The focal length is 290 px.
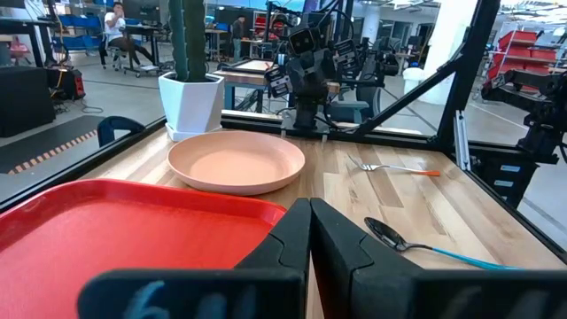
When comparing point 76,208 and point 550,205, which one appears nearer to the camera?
point 76,208

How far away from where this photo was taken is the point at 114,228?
1.181 ft

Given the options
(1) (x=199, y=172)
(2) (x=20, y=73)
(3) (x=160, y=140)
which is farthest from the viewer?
(2) (x=20, y=73)

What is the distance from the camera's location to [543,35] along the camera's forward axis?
172.14 inches

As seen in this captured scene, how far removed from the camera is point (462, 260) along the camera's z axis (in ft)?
1.21

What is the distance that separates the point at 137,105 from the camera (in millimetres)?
3806

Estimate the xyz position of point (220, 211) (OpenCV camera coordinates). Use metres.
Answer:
(-0.094, 0.071, 0.413)

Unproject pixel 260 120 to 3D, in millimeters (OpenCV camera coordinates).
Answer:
(-71, -121, 828)

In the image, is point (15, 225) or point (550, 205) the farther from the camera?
point (550, 205)

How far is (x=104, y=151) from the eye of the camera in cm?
53.9

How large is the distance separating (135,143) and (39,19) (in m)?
5.14

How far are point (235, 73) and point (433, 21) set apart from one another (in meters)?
3.84

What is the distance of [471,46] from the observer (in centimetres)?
63.3

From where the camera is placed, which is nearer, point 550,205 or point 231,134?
point 231,134

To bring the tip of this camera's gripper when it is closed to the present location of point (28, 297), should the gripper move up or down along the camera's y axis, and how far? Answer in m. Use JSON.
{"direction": "down", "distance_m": 0.108}

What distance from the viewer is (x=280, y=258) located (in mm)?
62

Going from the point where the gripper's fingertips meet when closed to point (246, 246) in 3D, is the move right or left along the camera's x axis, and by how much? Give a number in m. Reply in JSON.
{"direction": "left", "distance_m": 0.058}

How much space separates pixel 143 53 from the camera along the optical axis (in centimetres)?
506.6

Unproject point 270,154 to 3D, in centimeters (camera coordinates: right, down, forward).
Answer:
(-3.3, -1.7, 64.1)

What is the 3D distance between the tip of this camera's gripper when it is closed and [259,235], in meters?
0.28

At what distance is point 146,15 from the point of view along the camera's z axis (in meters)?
4.86

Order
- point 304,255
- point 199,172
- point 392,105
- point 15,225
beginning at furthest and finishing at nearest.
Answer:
point 392,105 > point 199,172 > point 15,225 > point 304,255

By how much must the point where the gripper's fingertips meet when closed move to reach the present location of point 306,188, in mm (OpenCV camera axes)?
(28, 27, 402)

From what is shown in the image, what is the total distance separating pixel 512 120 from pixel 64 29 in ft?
23.04

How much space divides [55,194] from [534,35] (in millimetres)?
6158

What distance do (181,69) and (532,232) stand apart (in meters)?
0.71

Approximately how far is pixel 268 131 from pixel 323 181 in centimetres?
29.3
